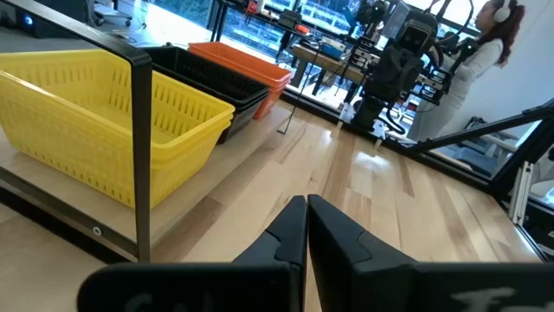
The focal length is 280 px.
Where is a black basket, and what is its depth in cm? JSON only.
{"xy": [177, 63], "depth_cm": 39.6}
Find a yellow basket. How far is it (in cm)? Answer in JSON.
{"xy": [66, 87], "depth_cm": 24.9}
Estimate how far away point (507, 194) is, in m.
0.667
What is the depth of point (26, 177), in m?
0.219
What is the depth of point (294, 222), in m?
0.080
